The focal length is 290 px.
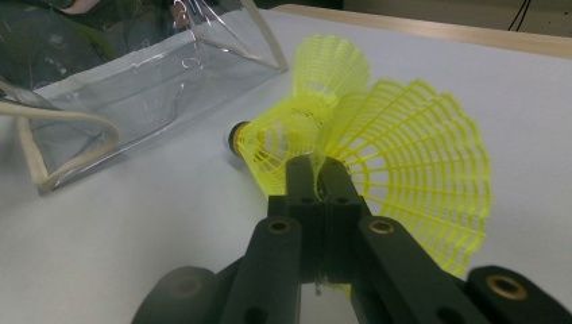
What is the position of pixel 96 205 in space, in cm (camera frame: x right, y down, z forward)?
(-13.3, 3.1, 20.4)

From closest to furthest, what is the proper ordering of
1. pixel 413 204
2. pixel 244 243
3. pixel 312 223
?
pixel 312 223, pixel 413 204, pixel 244 243

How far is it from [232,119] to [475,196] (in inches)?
7.79

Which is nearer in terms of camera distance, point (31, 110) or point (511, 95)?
point (31, 110)

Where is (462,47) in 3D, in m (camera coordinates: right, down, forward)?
(0.176, -0.113, 0.290)

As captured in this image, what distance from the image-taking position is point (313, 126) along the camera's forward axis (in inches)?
7.62

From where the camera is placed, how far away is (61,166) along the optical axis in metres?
0.227

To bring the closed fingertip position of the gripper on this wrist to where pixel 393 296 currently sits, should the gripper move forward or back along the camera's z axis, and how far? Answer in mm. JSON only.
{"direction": "back", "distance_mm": 58}

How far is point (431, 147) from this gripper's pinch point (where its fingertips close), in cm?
5.4

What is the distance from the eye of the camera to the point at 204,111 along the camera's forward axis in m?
0.278

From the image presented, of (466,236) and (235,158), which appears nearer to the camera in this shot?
(466,236)

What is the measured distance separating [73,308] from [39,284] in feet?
0.109

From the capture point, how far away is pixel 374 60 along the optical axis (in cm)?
30.1

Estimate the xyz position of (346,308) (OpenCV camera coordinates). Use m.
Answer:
(0.027, 0.065, 0.128)

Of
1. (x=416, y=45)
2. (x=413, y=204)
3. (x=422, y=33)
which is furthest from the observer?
(x=422, y=33)

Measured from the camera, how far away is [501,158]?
17.8 cm

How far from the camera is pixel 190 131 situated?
257 millimetres

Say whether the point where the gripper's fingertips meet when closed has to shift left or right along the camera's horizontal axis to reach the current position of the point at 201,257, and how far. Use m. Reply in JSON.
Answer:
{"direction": "left", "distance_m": 0.055}

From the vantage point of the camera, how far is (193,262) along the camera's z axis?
6.26 inches

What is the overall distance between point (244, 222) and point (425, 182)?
0.101 metres

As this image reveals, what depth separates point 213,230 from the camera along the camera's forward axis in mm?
173

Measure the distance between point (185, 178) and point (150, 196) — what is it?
0.085 ft

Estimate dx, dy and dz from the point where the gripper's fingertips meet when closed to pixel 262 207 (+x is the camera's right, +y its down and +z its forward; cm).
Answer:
(-2.3, 2.1, 6.7)

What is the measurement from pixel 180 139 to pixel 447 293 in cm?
23.4

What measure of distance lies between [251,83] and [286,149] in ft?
0.444

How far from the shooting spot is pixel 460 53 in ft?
0.929
